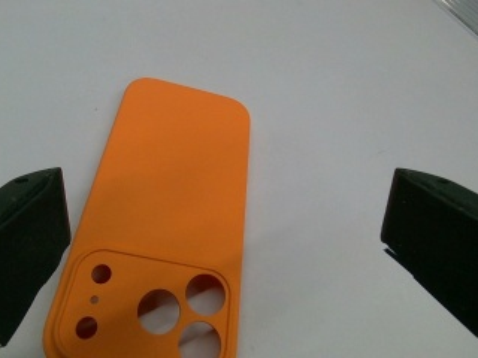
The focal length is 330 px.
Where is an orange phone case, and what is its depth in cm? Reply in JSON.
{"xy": [168, 224], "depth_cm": 15.0}
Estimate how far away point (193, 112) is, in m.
0.187
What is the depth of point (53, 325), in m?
0.120
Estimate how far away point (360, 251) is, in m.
0.180
